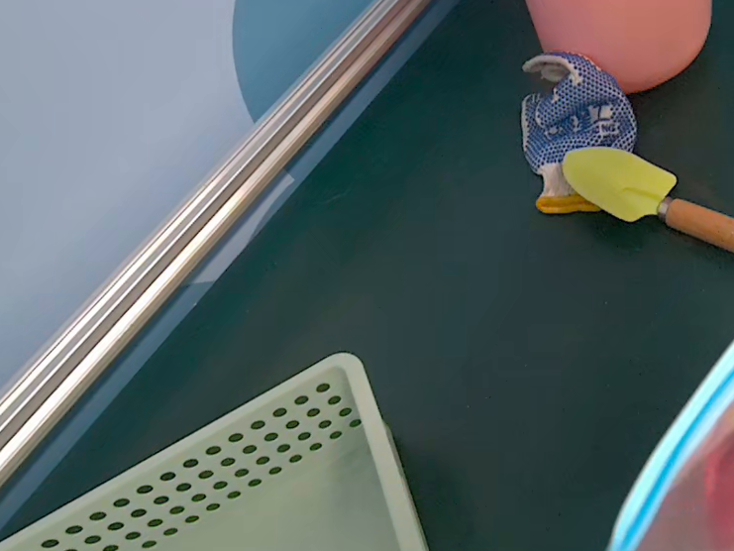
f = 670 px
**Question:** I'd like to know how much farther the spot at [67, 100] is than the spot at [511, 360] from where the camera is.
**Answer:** 7.8 cm

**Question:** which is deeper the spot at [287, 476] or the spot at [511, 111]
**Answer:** the spot at [511, 111]

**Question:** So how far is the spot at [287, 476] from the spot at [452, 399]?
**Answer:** 11.2 cm

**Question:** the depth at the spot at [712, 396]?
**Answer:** 6.7 cm

